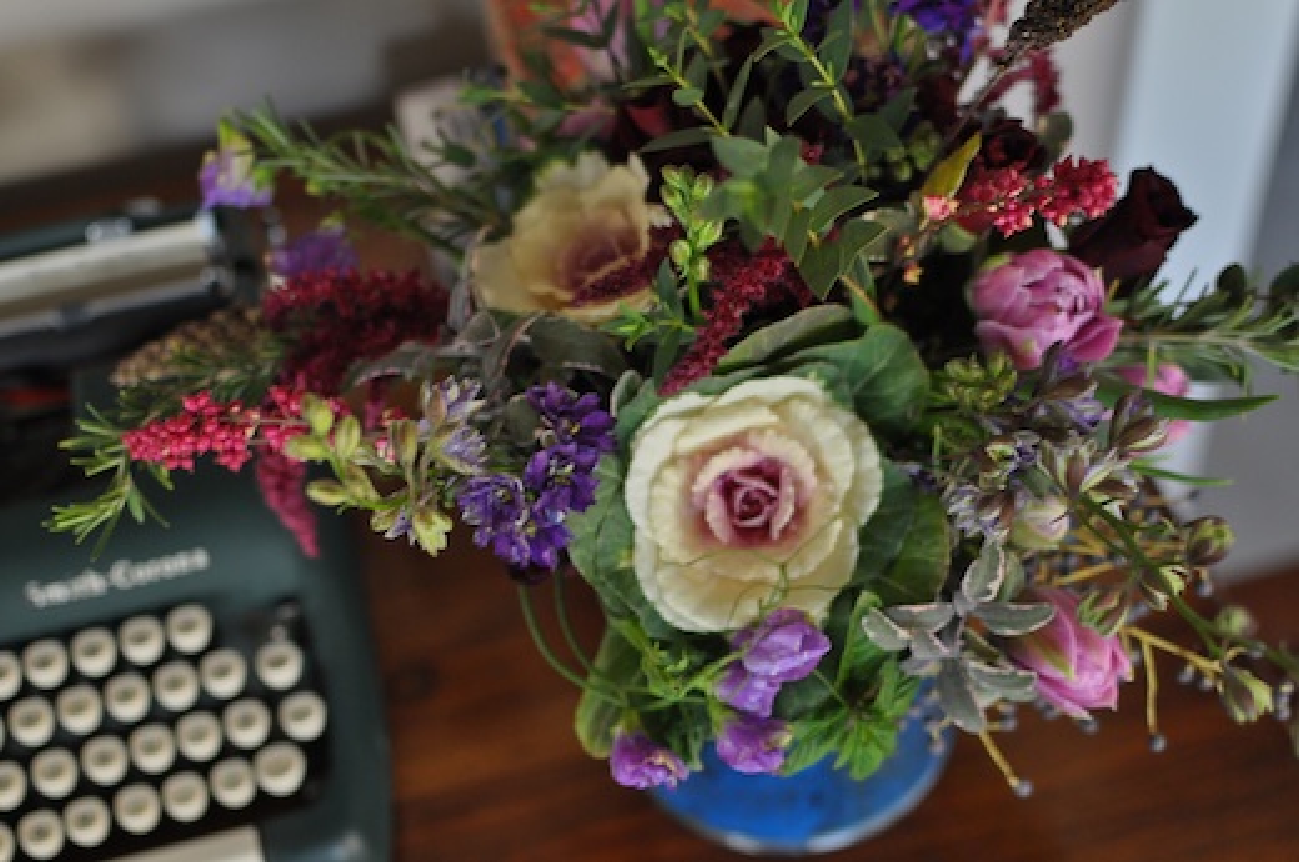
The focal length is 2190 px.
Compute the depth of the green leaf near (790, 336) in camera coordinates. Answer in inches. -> The green leaf near (790, 336) sits about 26.2 inches away.
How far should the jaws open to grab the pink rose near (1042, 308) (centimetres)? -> Around 4.7 centimetres across.
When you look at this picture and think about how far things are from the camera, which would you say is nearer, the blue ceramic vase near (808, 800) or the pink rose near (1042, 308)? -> The pink rose is closer.
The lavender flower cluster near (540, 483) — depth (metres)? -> That's 0.639 metres.
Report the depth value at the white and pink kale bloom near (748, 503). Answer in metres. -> 0.680 metres, roughly.
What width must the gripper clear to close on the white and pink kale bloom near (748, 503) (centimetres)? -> Just about 8.0 centimetres.
